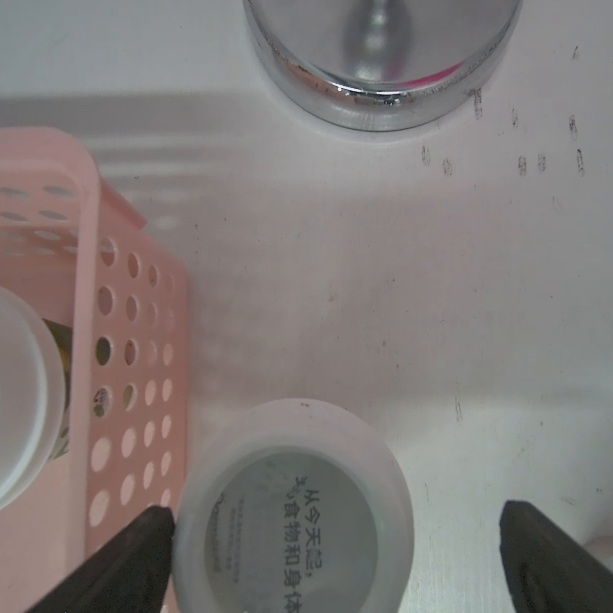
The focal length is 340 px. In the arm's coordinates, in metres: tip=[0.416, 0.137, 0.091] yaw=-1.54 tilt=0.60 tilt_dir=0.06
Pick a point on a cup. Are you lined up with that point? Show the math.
Cup: pixel (293, 510)
Spot straight below the gripper: (329, 514)
Error right in the image ≈ -0.010 m
Error up in the image ≈ 0.000 m
Image right, in the arm's axes = (cos(yaw), sin(yaw)) = (cos(-1.54), sin(-1.54)) = (0.031, -1.000)
Image up, in the arm's axes = (-sin(yaw), cos(yaw)) = (1.000, 0.031)
Move = error right * image right + error up * image up = -0.010 * (0.031, -1.000) + 0.000 * (1.000, 0.031) = (0.000, 0.010) m
Goal = tip + move = (0.416, 0.137) + (0.000, 0.010) = (0.416, 0.147) m
Length of the move = sqrt(0.000^2 + 0.010^2) = 0.010 m
Lined up (within 0.02 m)? 0.010 < 0.02, so yes
